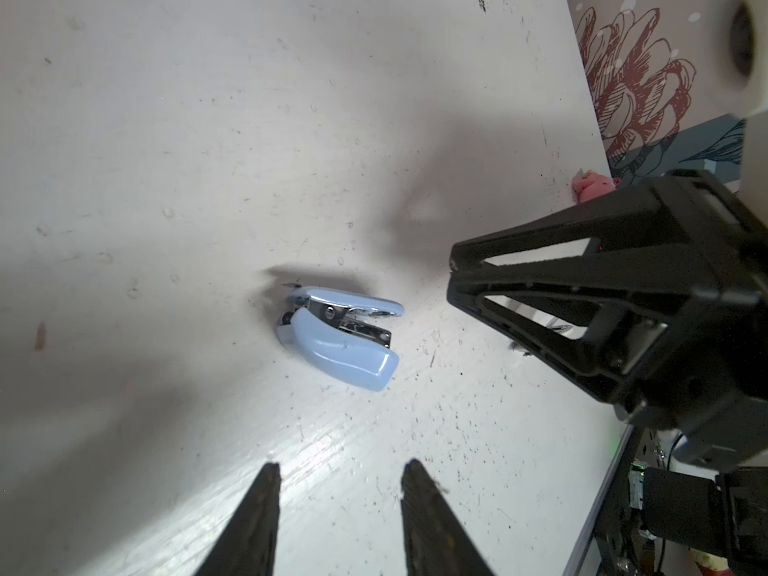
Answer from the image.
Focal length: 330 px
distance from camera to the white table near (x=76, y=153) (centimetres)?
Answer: around 11.5 cm
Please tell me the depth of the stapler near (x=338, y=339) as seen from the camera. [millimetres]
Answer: around 140 mm
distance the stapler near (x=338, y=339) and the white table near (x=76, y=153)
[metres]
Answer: around 0.114 m
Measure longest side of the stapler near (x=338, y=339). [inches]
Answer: around 2.1 in
